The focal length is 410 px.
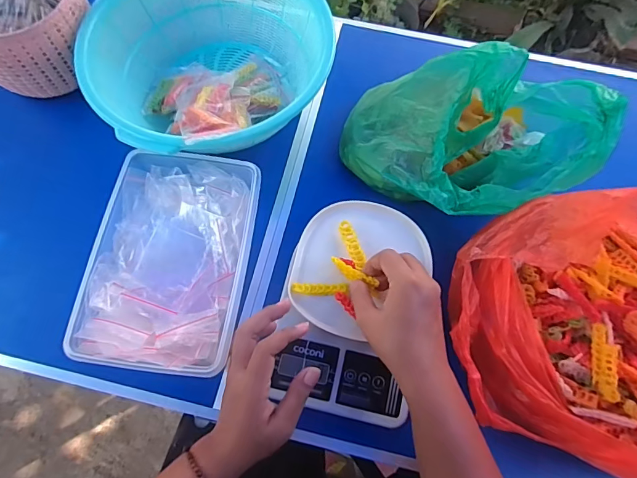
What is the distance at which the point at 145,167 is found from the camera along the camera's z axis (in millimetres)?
476

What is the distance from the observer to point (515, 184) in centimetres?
50.4

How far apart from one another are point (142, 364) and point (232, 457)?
116 mm

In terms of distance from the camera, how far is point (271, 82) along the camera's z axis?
1.901ft

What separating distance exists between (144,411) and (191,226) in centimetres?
77.7

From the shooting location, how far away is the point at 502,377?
1.351 feet

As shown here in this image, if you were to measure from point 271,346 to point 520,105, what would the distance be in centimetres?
43.5

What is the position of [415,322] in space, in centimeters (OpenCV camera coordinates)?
(8.6, 7.4, 36.0)

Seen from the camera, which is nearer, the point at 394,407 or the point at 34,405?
the point at 394,407

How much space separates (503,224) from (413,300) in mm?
146

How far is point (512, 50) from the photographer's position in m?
0.46

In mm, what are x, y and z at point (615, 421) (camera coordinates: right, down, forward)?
(272, 166, 373)

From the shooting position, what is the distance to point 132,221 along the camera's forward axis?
1.506 feet

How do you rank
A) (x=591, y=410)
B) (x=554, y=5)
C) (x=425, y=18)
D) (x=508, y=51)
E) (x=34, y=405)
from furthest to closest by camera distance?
(x=425, y=18)
(x=554, y=5)
(x=34, y=405)
(x=508, y=51)
(x=591, y=410)

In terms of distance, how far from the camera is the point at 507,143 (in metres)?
0.51

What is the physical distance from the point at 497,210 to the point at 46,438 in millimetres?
1138

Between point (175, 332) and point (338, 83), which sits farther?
point (338, 83)

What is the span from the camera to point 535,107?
515 millimetres

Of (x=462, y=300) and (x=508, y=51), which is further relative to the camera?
(x=508, y=51)

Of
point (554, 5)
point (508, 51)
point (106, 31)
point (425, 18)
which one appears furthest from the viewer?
point (425, 18)

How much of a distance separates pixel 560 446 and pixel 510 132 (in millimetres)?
355

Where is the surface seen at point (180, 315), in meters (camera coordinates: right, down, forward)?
(-0.141, 0.079, 0.419)

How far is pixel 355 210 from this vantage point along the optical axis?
1.552ft
